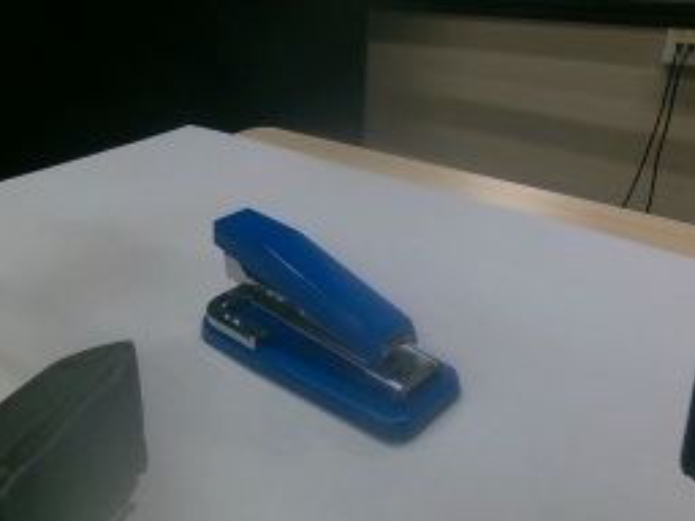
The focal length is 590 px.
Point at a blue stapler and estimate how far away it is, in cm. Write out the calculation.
Location: (305, 324)
Opposite edges: (289, 390), (355, 274)
Size in the image = √((355 - 289)² + (390 - 274)²) = 133 px
Actual size ≈ 5.9 cm
Depth = focal length × actual size / size in the image = 590 × 5.9 / 133 = 26.2 cm
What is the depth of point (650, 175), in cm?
138.5
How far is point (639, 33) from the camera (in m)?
1.26
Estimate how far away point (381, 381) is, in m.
0.24
